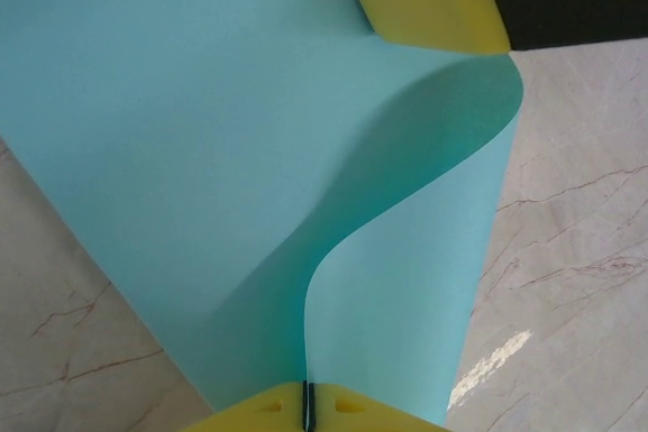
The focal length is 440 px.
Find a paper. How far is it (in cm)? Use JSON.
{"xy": [220, 128], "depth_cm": 8.4}
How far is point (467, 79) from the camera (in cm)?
10.3
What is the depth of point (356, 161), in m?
0.096
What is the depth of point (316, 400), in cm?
8.0
